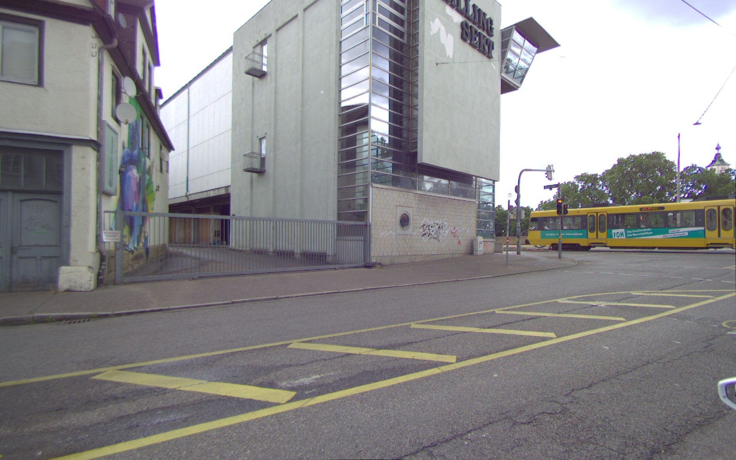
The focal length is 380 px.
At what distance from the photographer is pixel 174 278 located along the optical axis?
445 inches

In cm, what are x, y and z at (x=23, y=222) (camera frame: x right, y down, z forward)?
(-845, -25, 917)

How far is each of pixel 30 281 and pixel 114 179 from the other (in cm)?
407

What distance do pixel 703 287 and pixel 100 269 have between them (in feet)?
51.3

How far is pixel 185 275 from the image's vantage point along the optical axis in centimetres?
1216

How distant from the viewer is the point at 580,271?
1369cm

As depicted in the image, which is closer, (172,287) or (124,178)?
(172,287)

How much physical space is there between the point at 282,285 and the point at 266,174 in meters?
14.8

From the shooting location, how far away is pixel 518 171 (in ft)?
86.7

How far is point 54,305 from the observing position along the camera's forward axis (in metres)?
7.46

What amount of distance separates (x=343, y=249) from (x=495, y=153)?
39.8ft

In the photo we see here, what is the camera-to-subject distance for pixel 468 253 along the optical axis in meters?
21.5

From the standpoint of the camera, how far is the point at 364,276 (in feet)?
41.7

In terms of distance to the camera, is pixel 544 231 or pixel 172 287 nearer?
pixel 172 287

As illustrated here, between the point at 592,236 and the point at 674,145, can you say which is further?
the point at 674,145

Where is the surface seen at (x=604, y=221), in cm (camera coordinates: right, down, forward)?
(1862, -86, 3007)

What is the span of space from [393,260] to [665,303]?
472 inches

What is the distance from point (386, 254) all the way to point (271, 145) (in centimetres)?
1050

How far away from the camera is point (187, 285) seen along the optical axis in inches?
403

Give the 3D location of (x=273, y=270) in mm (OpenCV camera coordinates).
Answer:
(-3600, 1350, 13887)

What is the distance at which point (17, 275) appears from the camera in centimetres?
911

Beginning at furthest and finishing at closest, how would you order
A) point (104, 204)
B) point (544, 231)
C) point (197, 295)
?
1. point (544, 231)
2. point (104, 204)
3. point (197, 295)

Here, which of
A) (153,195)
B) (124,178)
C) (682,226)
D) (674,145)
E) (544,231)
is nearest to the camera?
(124,178)
